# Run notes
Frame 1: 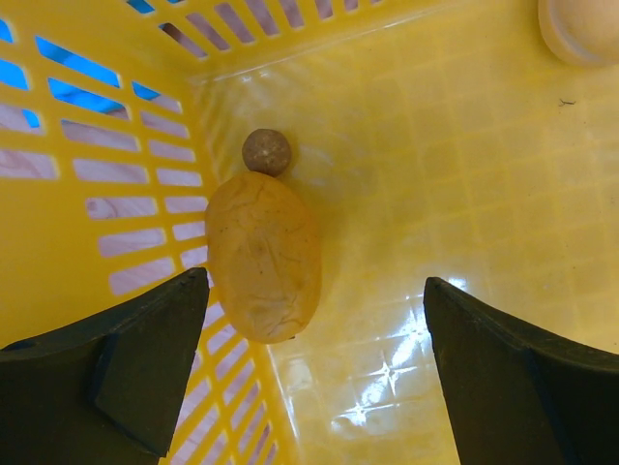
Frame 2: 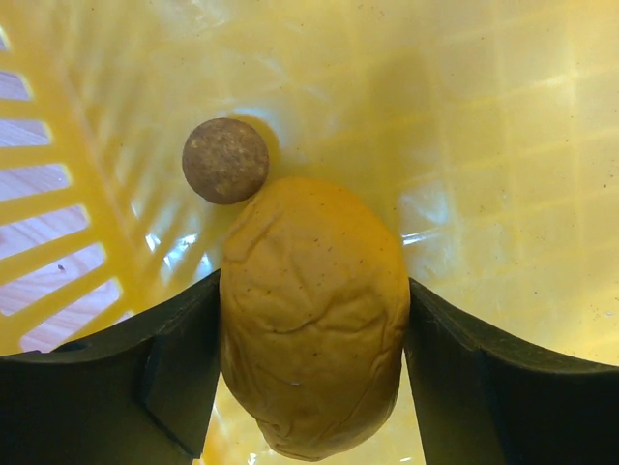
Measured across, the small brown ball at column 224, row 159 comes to 28 mm.
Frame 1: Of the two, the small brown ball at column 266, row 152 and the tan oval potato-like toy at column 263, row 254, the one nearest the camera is the tan oval potato-like toy.
